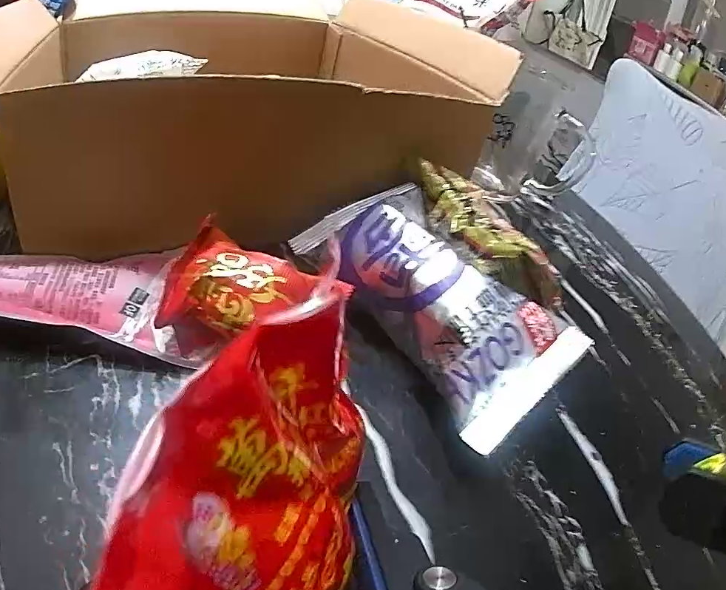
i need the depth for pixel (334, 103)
17.6cm

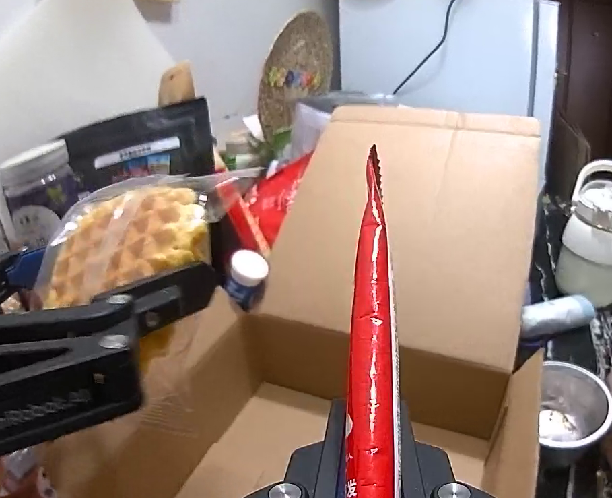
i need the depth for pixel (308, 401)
37.2cm

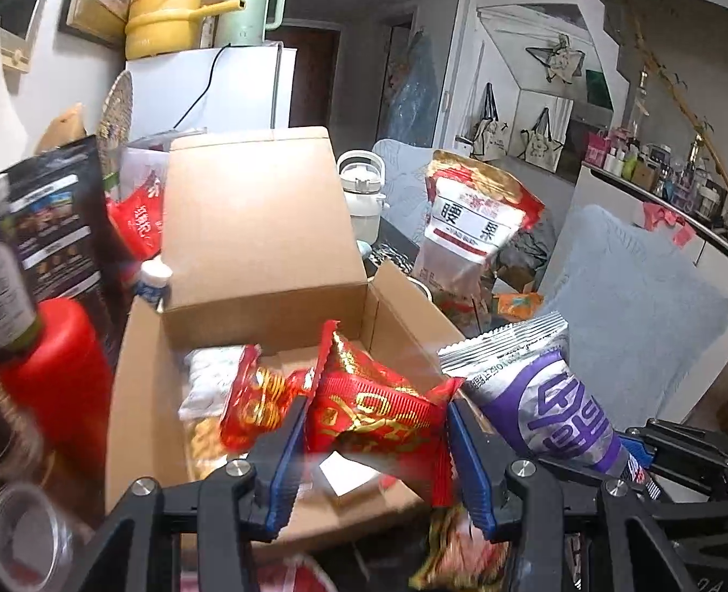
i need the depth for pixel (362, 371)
10.7cm

